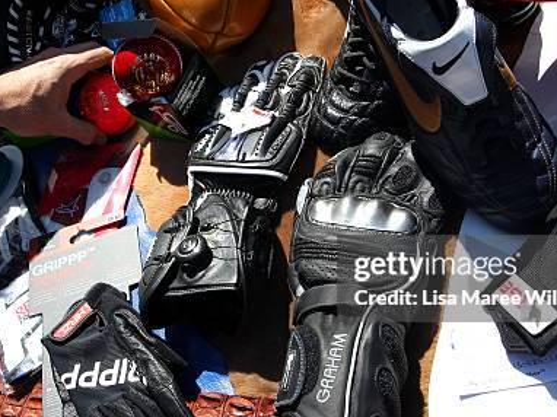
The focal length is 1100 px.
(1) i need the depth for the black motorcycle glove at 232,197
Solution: 0.957 m
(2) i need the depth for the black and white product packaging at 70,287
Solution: 1.031 m
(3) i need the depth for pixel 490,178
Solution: 0.836 m
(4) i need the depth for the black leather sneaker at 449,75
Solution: 0.784 m
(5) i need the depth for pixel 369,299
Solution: 0.852 m
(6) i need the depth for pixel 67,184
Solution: 1.106 m
